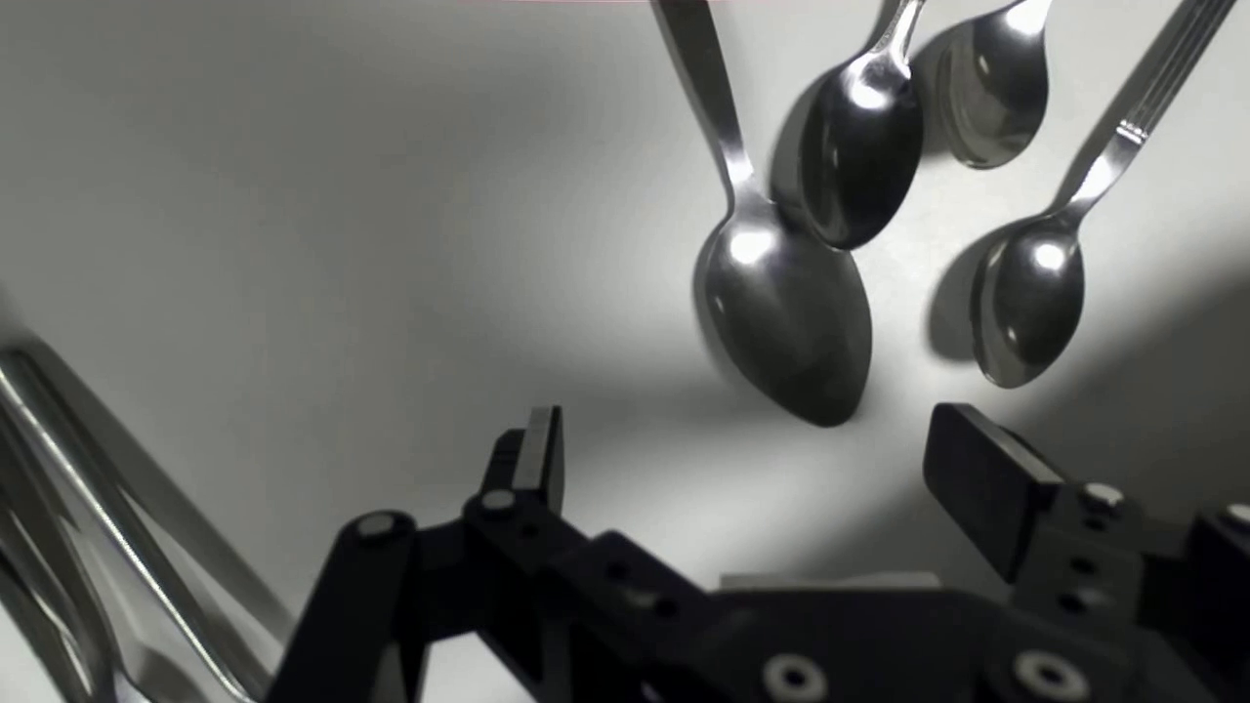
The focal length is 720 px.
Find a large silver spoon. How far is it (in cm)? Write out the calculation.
Pixel: (991, 64)
Edges: (937, 81), (1048, 85)
Apparent span = √((1048 - 937)² + (85 - 81)²) = 111 px
Actual span ≈ 2.5 cm
Distance from the camera = focal length · actual span / apparent span = 720 · 2.5 / 111 = 16.2 cm
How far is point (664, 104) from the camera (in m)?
0.177
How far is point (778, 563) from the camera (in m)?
0.207
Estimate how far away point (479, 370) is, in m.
0.194
